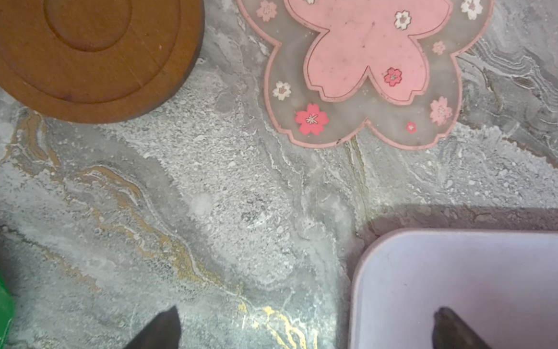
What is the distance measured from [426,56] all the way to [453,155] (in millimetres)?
60

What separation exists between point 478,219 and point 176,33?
207 mm

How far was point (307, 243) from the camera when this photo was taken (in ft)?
0.641

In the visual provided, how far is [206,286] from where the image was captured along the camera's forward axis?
0.195 m

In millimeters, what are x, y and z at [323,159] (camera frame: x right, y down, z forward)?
(27, -9, 189)

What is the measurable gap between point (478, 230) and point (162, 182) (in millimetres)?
184

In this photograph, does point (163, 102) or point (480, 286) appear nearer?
point (163, 102)

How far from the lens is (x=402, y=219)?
197mm

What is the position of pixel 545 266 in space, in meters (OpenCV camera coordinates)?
(0.176, 0.056, 0.205)

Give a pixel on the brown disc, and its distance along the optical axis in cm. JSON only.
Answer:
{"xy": [80, 1], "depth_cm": 16.3}

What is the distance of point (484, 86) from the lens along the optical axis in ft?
0.620

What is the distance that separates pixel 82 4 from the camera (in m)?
0.164

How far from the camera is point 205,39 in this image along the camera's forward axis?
6.93 inches

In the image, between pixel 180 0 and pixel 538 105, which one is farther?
pixel 538 105

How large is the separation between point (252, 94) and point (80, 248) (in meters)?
0.121

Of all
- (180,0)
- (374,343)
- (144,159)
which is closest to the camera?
(180,0)

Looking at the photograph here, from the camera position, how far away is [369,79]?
0.183 meters

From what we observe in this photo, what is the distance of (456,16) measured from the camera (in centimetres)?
18.0
